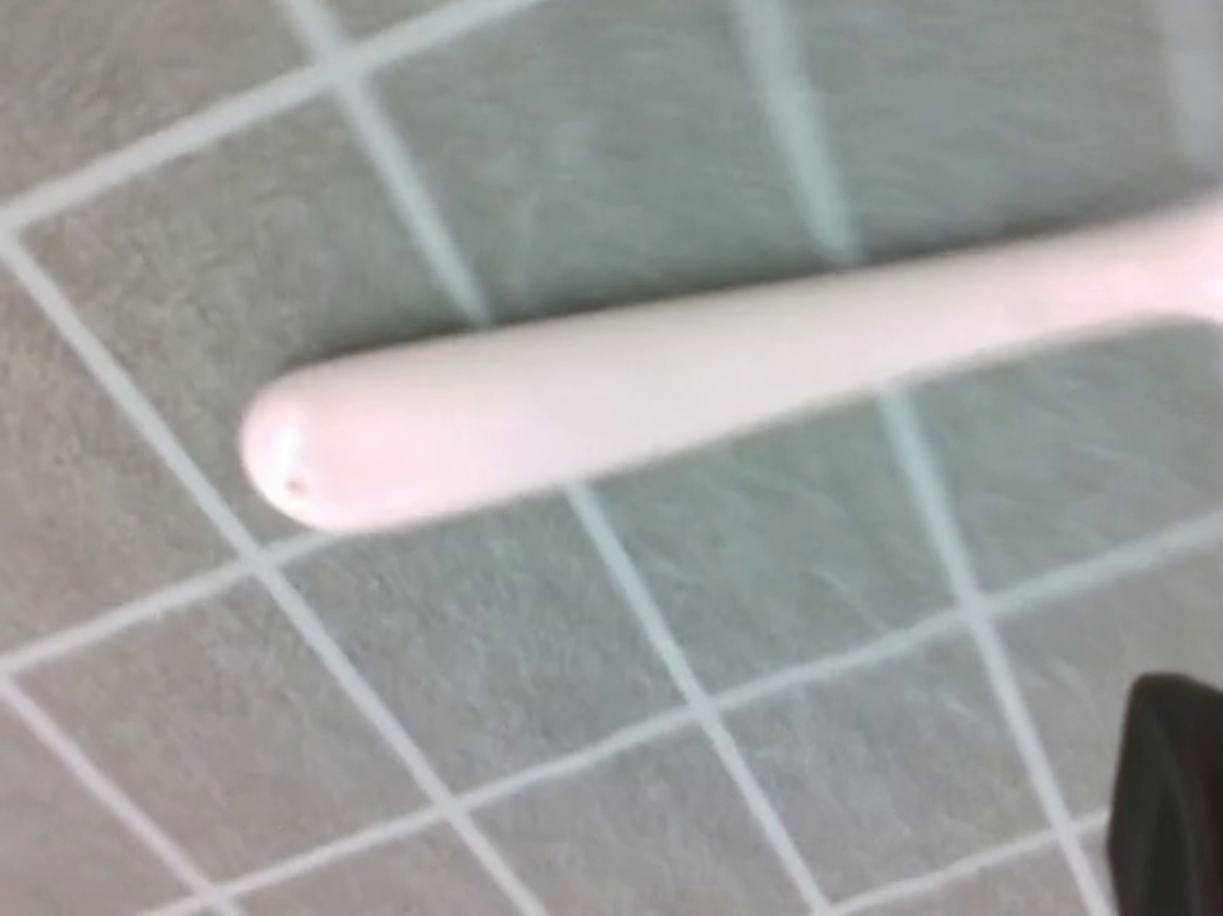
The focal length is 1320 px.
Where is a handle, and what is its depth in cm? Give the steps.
Pixel: (418, 431)
Edge pixels: (249, 466), (1173, 281)
Size in pixels = √((1173 - 249)² + (466 - 281)²) = 942 px
Real size ≈ 11.0 cm
Depth = focal length × real size / size in pixels = 1320 × 11.0 / 942 = 15.4 cm
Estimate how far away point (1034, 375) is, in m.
0.164
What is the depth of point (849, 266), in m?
0.153
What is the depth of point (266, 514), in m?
0.163
